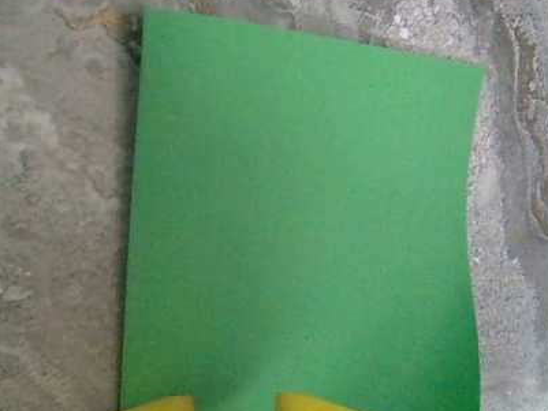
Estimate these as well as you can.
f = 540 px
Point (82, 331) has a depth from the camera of 3in.
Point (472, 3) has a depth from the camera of 5in.
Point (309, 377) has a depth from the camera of 4in.
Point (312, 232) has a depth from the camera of 4in.
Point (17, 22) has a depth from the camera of 2in.
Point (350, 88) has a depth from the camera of 4in.
